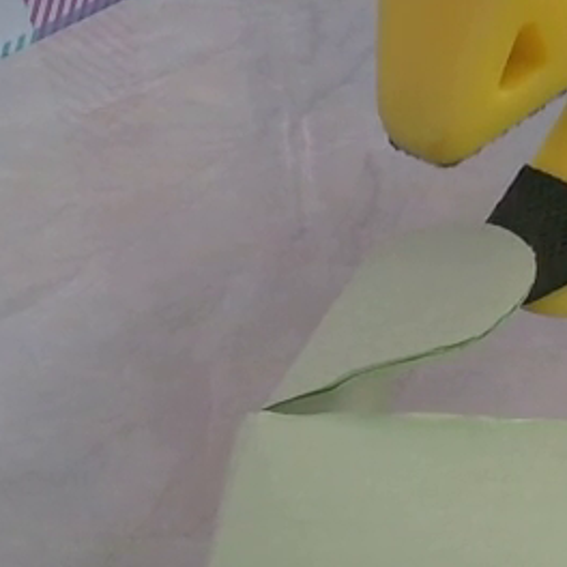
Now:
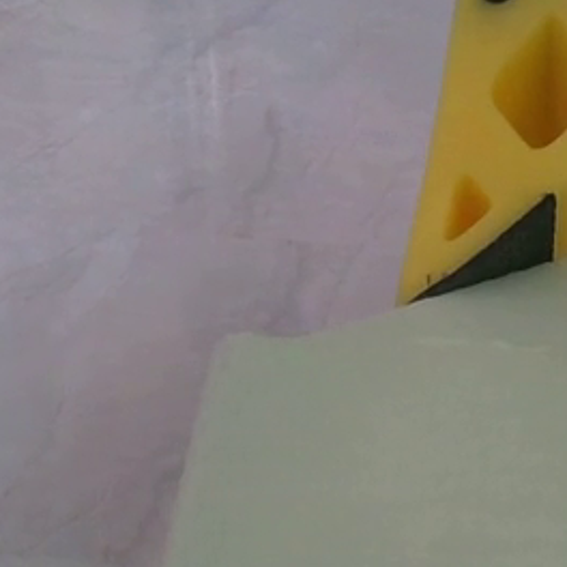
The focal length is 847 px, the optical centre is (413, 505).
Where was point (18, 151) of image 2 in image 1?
[156, 209]
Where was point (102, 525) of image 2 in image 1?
hidden
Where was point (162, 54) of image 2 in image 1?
[271, 117]
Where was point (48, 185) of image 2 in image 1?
[184, 235]
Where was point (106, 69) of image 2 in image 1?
[224, 134]
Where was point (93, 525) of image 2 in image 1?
hidden
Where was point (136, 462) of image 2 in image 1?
hidden
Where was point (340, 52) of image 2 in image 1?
hidden
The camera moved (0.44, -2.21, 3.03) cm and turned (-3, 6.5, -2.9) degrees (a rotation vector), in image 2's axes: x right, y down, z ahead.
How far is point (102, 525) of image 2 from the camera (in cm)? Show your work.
In image 1: hidden, so can't triangulate
Depth by eye ~ 23.9 cm
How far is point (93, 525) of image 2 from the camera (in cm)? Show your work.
In image 1: hidden, so can't triangulate
Depth by eye ~ 23.9 cm
